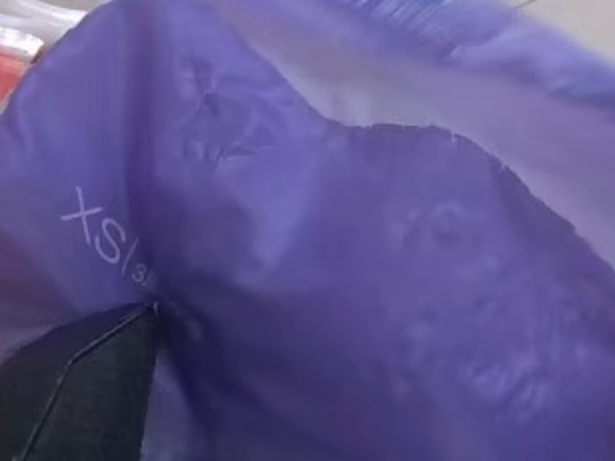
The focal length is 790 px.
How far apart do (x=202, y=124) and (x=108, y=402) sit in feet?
0.118

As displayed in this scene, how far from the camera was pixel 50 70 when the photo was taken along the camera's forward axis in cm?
10.4

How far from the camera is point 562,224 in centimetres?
10.3

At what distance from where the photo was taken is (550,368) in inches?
3.68

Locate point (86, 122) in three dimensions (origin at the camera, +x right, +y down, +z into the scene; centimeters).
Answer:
(-2.8, -1.4, 10.2)

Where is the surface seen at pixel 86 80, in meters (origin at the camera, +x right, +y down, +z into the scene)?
(-0.028, -0.019, 0.104)

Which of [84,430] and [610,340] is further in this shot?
[610,340]

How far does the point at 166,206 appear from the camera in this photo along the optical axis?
9.6cm

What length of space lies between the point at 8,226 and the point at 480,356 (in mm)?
60

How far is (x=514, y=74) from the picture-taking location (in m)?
0.121

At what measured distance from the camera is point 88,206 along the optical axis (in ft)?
0.328

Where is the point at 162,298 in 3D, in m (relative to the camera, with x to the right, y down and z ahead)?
(-0.018, 0.009, 0.099)

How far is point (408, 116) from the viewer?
0.107 m

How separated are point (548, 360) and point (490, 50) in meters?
0.052

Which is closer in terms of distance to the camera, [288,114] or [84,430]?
[84,430]

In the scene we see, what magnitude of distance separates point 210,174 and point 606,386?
5.5cm

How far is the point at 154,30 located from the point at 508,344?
6.1 cm

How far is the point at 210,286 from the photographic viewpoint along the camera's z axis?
0.307 ft

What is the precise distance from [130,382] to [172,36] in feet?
0.148

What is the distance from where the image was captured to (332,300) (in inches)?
3.55
